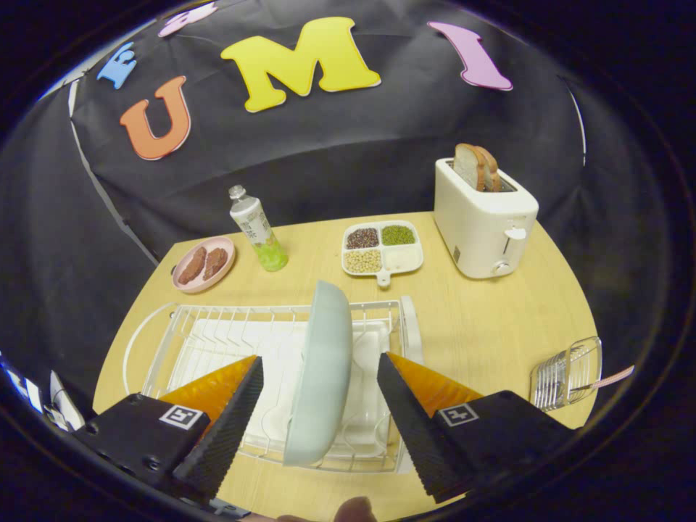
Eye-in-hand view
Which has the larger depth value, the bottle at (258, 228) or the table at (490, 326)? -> The bottle, it's more distant.
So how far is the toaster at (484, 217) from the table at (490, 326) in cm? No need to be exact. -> Close to 20 centimeters.
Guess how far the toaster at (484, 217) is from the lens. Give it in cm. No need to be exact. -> Close to 30 centimeters.
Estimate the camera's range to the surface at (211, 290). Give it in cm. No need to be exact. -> Around 47 centimeters.
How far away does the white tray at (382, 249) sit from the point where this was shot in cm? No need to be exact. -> Close to 49 centimeters.
